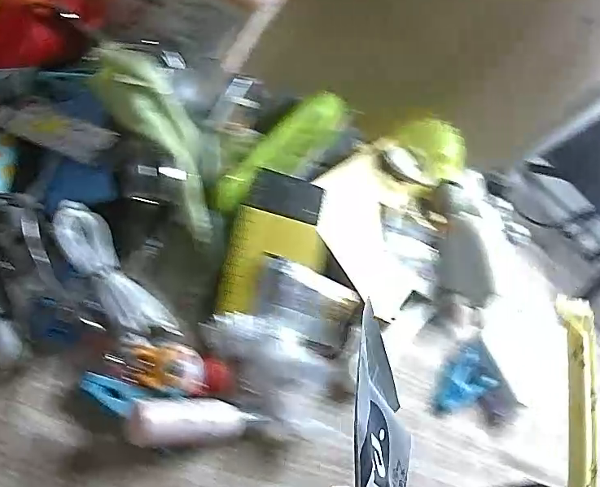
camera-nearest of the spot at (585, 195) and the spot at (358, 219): The spot at (358, 219)
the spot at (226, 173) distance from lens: 25 cm
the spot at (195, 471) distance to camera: 20 cm
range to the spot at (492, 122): 34 cm
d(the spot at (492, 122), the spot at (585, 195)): 26 cm
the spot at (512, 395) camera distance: 31 cm
